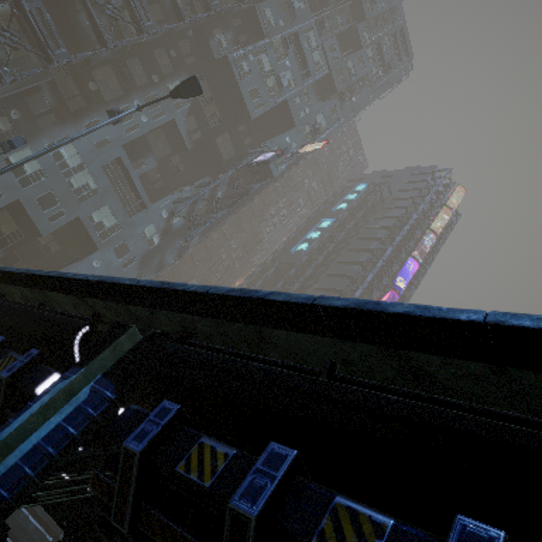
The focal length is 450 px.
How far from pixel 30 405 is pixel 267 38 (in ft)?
146

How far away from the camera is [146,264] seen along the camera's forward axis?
3711 centimetres

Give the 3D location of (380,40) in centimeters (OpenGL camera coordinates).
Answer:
(1605, 3413, -6531)

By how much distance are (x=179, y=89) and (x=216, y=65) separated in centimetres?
2088

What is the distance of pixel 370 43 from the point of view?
6028 cm

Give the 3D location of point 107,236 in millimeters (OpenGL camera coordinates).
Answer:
(-12656, 2779, -34552)

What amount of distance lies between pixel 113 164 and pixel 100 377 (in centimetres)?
3362

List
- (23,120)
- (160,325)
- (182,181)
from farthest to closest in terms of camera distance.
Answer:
(182,181)
(23,120)
(160,325)

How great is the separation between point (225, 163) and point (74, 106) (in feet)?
49.5

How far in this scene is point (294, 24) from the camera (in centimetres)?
4562

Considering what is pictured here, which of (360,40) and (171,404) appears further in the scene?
(360,40)

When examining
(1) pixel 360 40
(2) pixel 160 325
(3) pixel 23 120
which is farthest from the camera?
(1) pixel 360 40

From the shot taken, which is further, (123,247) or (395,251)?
(395,251)

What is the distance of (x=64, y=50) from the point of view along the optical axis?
28.6m

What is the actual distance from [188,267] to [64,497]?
66760 mm

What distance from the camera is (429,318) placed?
10.1 feet

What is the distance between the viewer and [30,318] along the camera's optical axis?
279 inches

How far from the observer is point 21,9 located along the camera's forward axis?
1047 inches

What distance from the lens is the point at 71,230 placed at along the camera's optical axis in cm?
3485

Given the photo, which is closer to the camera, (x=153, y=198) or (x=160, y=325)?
(x=160, y=325)

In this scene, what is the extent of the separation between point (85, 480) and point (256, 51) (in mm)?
42949

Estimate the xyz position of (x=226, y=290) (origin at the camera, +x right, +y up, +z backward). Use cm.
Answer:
(-42, -17, -426)

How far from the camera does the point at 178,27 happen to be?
120 feet
